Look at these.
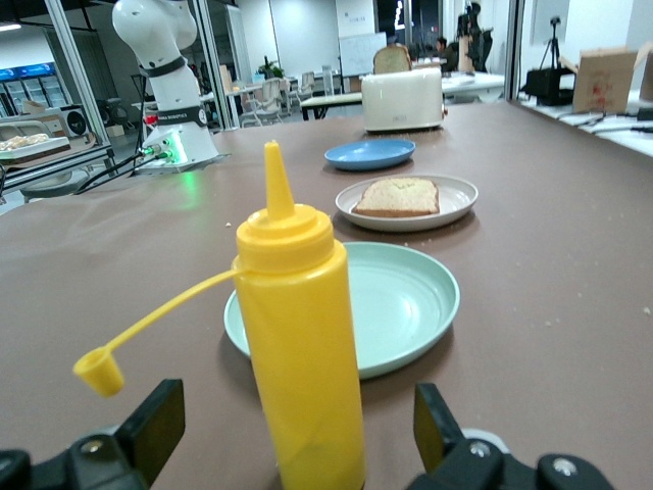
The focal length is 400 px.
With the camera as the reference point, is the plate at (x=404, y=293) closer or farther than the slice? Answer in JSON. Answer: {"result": "closer"}
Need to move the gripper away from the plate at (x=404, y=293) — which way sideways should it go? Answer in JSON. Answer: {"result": "left"}
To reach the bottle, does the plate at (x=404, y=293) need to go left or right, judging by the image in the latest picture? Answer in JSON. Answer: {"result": "left"}
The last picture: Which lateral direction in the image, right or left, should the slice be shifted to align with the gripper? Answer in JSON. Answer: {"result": "left"}
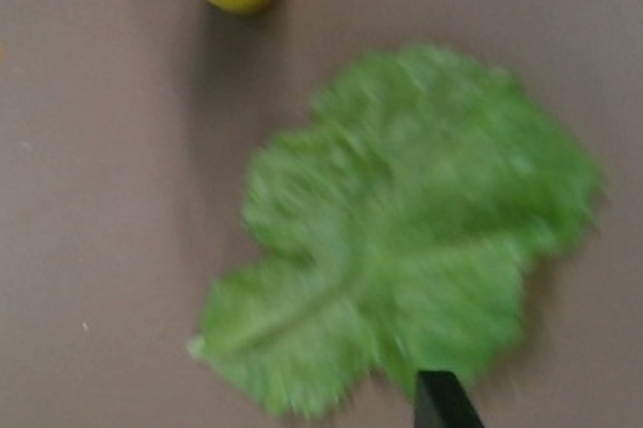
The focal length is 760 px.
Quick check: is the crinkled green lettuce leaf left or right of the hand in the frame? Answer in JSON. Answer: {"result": "right"}
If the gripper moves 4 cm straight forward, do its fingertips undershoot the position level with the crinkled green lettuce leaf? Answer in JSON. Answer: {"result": true}
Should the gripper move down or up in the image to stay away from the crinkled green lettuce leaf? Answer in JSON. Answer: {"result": "down"}
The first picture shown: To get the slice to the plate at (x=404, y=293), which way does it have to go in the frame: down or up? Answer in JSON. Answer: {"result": "down"}
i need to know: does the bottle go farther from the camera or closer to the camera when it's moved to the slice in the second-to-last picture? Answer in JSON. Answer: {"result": "farther"}
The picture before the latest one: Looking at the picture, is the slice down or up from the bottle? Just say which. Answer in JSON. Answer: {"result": "up"}
